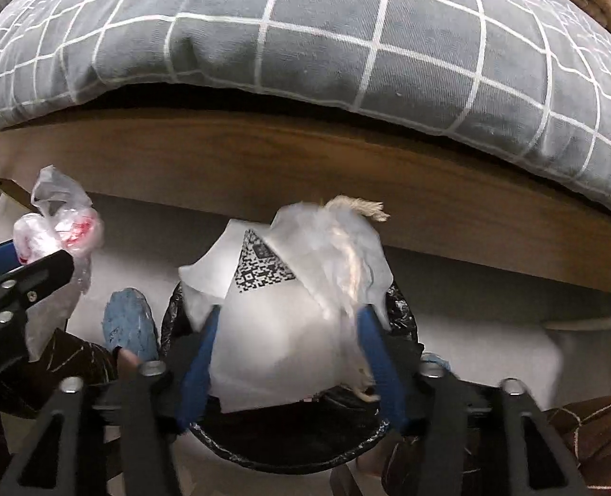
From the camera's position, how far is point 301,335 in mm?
116

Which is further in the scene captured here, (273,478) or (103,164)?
(273,478)

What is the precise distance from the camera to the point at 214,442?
10.03 inches

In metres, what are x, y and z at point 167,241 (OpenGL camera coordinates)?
(-0.299, 0.014, -0.588)

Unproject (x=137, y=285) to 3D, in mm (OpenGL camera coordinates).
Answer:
(-364, -83, -558)

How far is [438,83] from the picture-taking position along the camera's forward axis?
0.106 meters

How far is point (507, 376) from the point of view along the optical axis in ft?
1.654

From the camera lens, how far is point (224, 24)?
0.333 ft

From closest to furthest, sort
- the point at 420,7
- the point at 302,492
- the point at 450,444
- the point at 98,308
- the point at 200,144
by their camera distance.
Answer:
the point at 450,444 → the point at 420,7 → the point at 200,144 → the point at 302,492 → the point at 98,308

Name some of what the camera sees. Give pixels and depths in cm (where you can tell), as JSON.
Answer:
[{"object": "black-lined trash bin", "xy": [401, 311], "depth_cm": 29.4}, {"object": "white pouch", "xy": [284, 335]}]

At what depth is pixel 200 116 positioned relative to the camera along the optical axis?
18.2 cm

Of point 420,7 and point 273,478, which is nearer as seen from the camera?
point 420,7

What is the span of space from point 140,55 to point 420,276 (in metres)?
0.579

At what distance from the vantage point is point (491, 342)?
1.724ft

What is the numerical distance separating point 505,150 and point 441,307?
485 millimetres

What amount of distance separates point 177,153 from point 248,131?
7.9 centimetres

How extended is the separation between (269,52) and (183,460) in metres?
0.699

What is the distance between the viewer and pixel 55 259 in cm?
10.7
